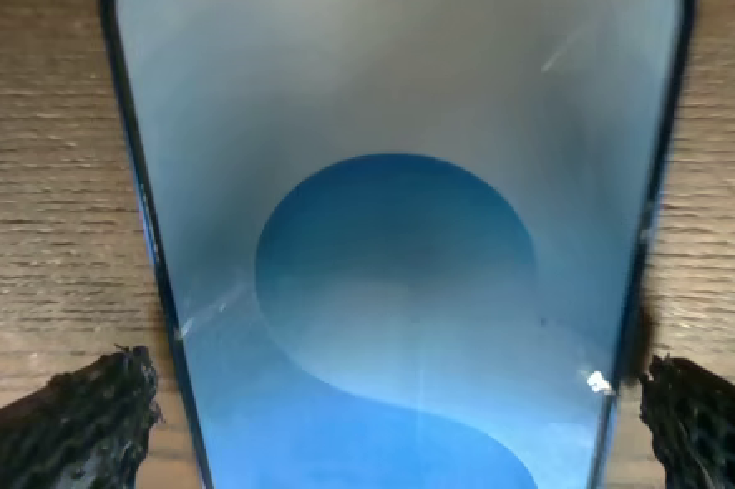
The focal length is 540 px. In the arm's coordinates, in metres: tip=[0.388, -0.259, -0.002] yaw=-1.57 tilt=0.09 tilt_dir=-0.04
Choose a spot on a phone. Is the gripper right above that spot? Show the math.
Phone: at (399, 91)
Spot straight below the gripper: (403, 377)
Offset right in the picture ≈ -0.001 m
Offset up in the picture ≈ 0.051 m
Picture right, in the arm's axes = (cos(yaw), sin(yaw)) = (cos(-1.57), sin(-1.57)) = (0.001, -1.000)
Picture up, in the arm's axes = (-sin(yaw), cos(yaw)) = (1.000, 0.001)
Move = offset right × picture right + offset up × picture up = -0.001 × (0.001, -1.000) + 0.051 × (1.000, 0.001) = (0.051, 0.001) m
New position = tip + move = (0.388, -0.259) + (0.051, 0.001) = (0.439, -0.258) m
Length of the move = √(0.051² + 0.001²) = 0.051 m
Lined up (within 0.02 m)? 0.051 ≥ 0.02, so no
